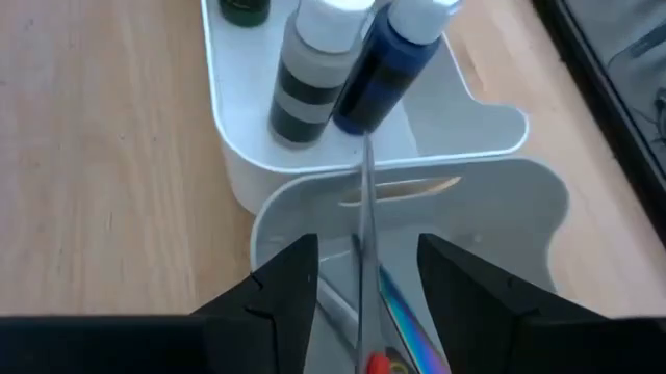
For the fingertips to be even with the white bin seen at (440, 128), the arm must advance 108 mm.
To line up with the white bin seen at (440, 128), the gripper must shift right.
